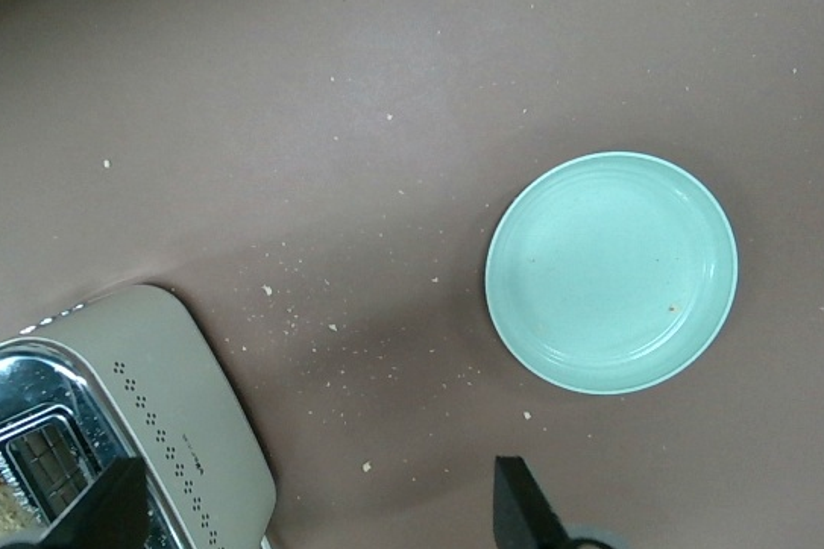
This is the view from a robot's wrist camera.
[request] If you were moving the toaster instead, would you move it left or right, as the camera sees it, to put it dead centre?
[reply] right
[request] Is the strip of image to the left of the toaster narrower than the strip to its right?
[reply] yes
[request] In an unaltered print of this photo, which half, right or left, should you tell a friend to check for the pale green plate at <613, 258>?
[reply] right
